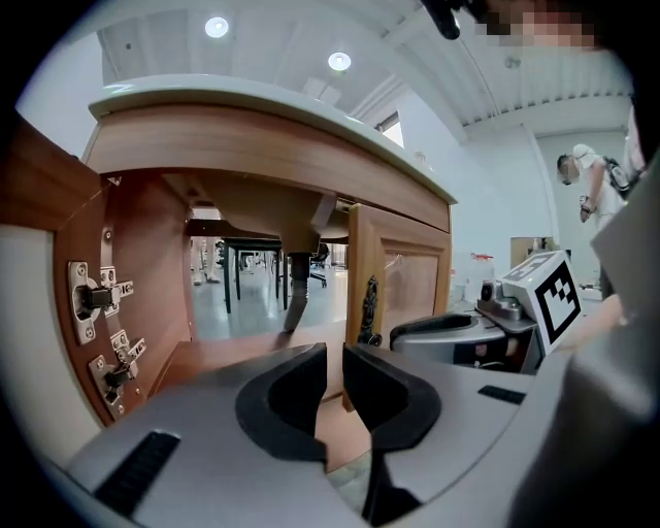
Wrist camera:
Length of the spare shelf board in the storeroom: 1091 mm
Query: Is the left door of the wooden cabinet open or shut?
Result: The left door is open.
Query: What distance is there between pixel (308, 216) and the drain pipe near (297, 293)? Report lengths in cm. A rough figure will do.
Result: Somewhere around 17cm.
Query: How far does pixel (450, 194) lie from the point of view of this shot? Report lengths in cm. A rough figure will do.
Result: About 27cm.
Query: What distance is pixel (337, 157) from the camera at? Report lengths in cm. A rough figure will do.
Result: Roughly 15cm from the viewpoint.
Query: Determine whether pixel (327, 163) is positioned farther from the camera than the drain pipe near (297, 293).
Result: No
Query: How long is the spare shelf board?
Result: 1091 mm
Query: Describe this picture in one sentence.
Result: A gripper's grey jaws with black pads face a wooden cabinet under a pale countertop, with a second gripper carrying a black-and-white marker to the right and a person in white in the background.
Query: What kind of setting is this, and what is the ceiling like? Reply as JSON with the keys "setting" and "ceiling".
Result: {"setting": "bright indoor room with white walls", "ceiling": "white with round lights"}
